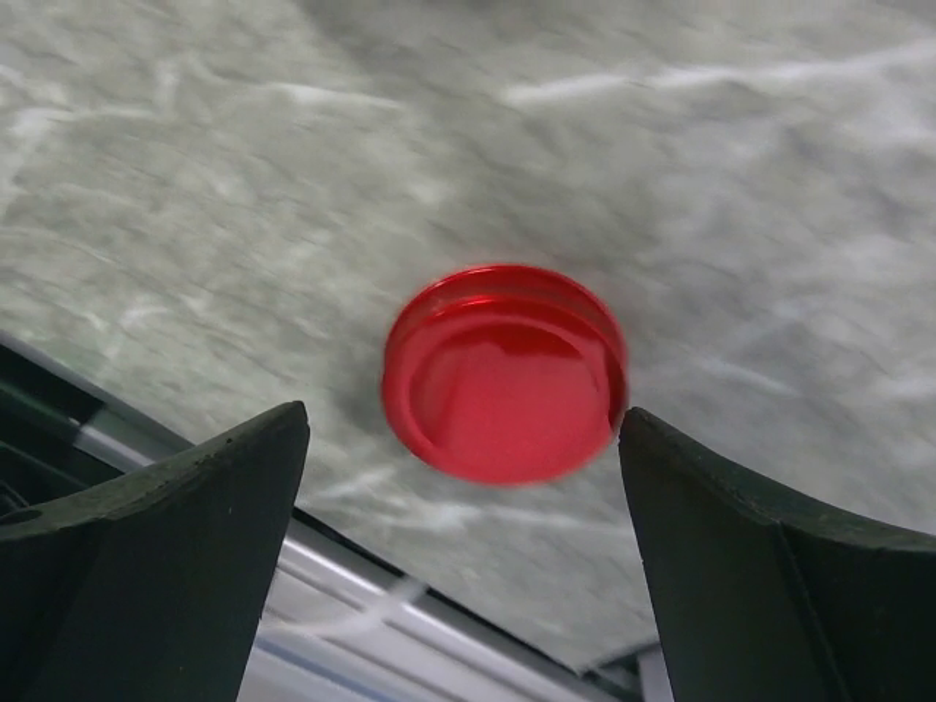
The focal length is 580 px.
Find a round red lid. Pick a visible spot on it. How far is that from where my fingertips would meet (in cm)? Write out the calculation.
Where the fingertips would meet: at (458, 420), depth: about 14.9 cm
Round red lid: at (505, 357), depth: about 13.8 cm
Ahead = object depth - fingertip depth = 13.8 - 14.9 = -1.1 cm
Right of the fingertips: about 1.1 cm
Down from the fingertips: about -1.6 cm
Straight-line distance = sqrt(ahead^2 + right^2 + down^2) = sqrt((-1.1)^2 + 1.1^2 + (-1.6)^2) = 2.2 cm
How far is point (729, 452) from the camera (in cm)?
16.9
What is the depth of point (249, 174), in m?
0.127
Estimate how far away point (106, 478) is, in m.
0.180
